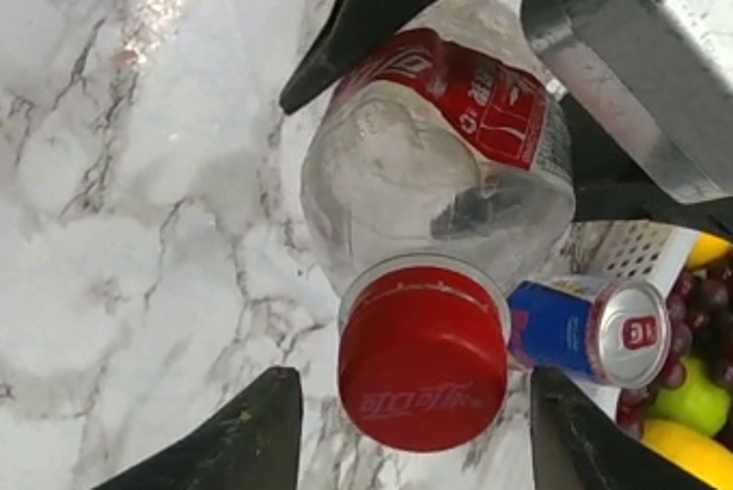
Is the red cap near (421, 359) narrow enough to be grasped by fingers that can open only to 6cm? Answer yes or no.

yes

Horizontally in the photo, is the path from the yellow fruit near (703, 456) to the red label near (488, 100) to the right or to the left?

left

With respect to the red cap near (421, 359), where is the yellow fruit near (703, 456) in depth from the camera: farther or closer?

farther

Which way must the blue energy-drink can near (593, 327) move to be centred horizontally in the photo, right or left?

left

Judging by the image, which way, down or up, should the yellow fruit near (703, 456) go to reach the red cap near (421, 359)?

up

In terms of the image's left and right, which way does the red cap near (421, 359) go to reach the blue energy-drink can near (593, 327)?

right

